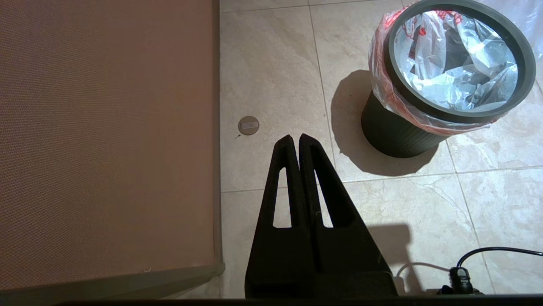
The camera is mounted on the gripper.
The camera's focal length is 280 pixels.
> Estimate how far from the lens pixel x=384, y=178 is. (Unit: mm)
The distance from the camera to pixel x=384, y=178 comes out to 695 millimeters.
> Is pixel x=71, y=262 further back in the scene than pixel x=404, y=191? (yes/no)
No
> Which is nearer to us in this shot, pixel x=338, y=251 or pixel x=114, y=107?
Of pixel x=338, y=251 and pixel x=114, y=107, the one in front from the camera's view is pixel x=338, y=251.
